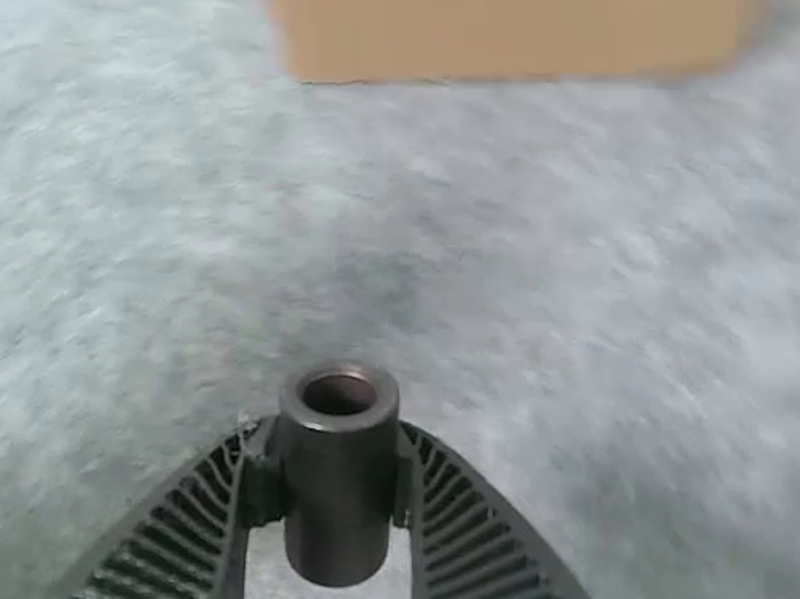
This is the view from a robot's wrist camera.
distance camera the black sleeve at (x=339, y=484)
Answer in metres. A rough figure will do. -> 0.11 metres
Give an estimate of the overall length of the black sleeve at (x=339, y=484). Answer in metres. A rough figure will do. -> 0.04 metres
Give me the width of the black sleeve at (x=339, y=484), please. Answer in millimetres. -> 20 millimetres
